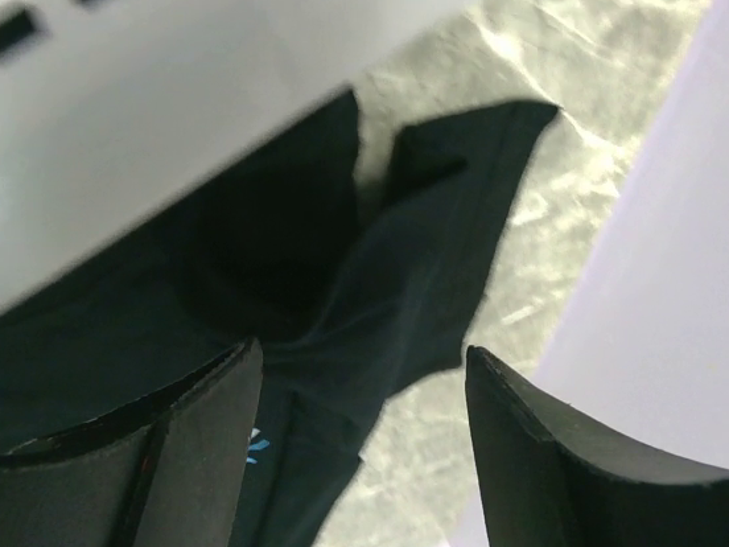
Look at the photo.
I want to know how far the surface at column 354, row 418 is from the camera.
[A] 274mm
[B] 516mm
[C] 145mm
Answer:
A
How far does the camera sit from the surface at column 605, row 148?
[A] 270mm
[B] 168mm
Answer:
A
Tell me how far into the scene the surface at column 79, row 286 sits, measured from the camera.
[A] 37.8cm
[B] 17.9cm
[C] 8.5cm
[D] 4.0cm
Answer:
B
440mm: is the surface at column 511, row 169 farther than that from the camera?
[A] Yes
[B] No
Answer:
B
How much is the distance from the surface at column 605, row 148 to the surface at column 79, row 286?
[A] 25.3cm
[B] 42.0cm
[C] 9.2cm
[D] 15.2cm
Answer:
A
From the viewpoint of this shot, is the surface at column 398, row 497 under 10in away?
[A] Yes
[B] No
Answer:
B
